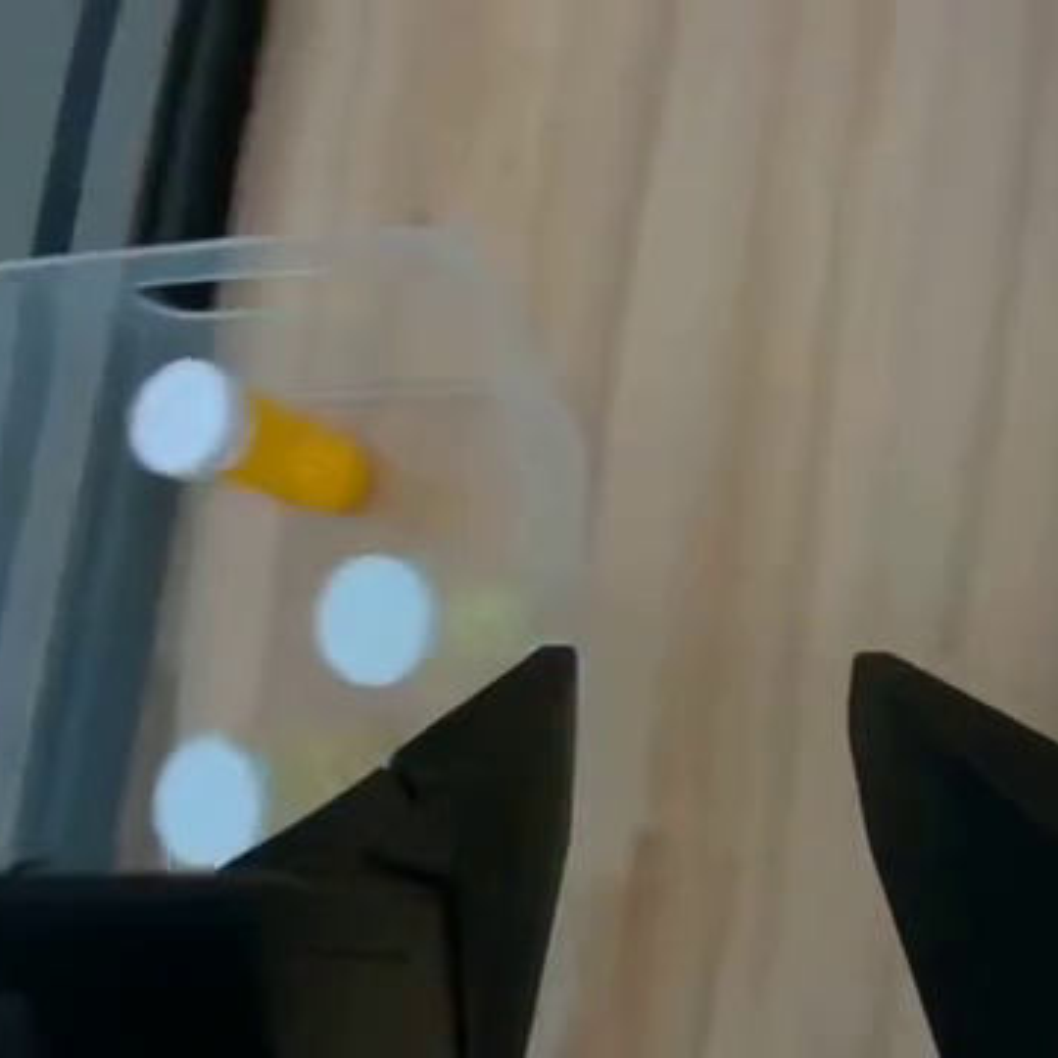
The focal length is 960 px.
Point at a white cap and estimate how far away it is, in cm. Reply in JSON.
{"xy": [189, 401], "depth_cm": 19.7}
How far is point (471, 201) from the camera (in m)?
0.26
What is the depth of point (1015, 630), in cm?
21.5
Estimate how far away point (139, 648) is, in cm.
26.4
